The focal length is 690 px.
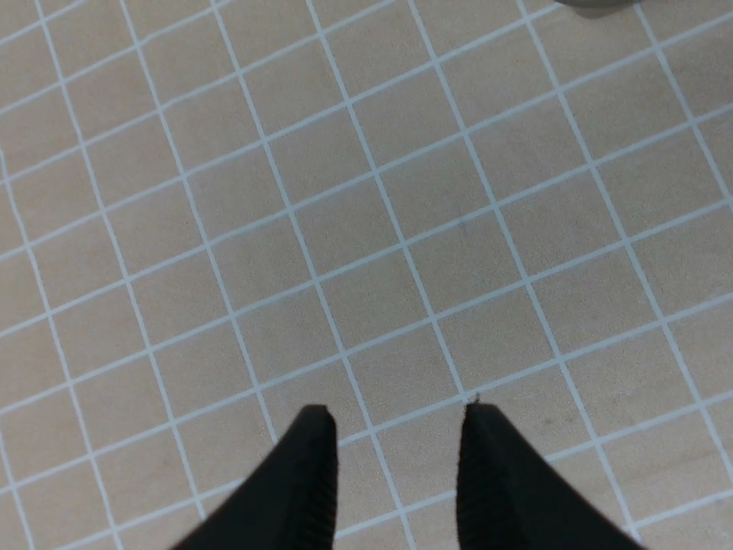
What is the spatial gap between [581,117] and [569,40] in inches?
1.51

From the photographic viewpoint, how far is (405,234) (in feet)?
1.106

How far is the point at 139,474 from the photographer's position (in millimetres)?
354

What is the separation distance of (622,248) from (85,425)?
283 mm

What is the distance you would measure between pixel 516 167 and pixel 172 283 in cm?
18.4

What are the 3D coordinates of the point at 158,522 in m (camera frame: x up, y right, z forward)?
(-0.125, -0.104, 0.349)

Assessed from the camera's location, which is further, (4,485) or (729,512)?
(4,485)

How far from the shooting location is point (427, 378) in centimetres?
32.8

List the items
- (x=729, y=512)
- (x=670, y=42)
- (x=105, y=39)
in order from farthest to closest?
(x=105, y=39)
(x=670, y=42)
(x=729, y=512)

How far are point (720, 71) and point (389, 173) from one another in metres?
0.158

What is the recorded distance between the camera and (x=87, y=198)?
14.83 inches

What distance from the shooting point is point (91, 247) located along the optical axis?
1.225 feet

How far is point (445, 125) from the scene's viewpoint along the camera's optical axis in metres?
0.339

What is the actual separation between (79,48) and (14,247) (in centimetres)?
11.5

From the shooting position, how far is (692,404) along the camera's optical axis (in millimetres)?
302

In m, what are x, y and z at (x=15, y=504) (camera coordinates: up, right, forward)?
(-0.121, -0.184, 0.367)

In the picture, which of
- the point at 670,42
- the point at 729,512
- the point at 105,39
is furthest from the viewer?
the point at 105,39

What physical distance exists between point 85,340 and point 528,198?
0.787 feet

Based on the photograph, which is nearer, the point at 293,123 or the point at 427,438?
the point at 427,438

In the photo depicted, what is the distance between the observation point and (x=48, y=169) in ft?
1.258

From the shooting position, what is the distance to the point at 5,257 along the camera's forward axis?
0.384 m

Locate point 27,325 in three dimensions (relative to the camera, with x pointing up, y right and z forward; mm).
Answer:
(-27, -182, 377)

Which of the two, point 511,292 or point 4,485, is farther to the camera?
point 4,485
